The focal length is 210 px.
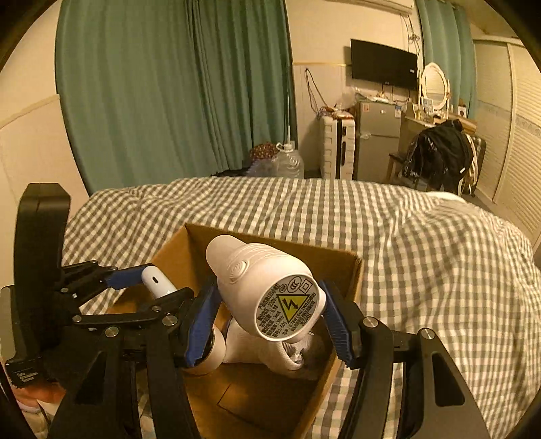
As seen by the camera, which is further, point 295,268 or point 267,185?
point 267,185

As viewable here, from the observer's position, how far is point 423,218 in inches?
11.44

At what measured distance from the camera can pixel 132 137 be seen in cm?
93.5

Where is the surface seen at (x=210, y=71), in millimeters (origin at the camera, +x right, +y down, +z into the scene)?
(-603, -1580, 1630)

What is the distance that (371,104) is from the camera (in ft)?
4.471

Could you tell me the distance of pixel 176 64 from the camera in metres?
1.214

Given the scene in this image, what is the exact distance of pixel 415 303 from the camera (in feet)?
0.644

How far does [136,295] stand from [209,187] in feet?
1.139

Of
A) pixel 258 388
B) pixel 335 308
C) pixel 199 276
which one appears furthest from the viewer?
pixel 199 276

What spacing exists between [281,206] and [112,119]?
42.07 inches

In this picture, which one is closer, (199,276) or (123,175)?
(199,276)

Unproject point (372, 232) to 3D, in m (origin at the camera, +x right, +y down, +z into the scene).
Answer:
(0.159, 0.009, 0.296)

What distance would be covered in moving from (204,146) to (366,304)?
2090 mm

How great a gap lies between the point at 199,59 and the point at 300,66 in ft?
3.300

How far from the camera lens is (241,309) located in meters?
0.087

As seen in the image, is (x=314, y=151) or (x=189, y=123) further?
(x=314, y=151)

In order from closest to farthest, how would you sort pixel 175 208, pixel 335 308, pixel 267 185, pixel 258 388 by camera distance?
pixel 335 308, pixel 258 388, pixel 175 208, pixel 267 185

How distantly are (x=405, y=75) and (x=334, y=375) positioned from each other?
2.405 meters

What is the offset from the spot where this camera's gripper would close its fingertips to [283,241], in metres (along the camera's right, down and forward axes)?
(0.012, -0.022, 0.076)

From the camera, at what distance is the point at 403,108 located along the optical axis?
1.539m

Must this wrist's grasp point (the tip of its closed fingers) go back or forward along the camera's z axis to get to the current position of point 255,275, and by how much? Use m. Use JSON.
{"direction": "back", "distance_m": 0.041}

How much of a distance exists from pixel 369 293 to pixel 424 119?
2.112m

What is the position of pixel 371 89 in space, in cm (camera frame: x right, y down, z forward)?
(99.2, -134.4, 154.5)

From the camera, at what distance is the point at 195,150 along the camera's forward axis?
1743 mm

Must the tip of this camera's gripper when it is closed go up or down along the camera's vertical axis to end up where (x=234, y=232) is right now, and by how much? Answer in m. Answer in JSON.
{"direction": "up", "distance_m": 0.030}

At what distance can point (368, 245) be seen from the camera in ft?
0.931

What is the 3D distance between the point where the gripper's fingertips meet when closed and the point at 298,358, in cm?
7.7
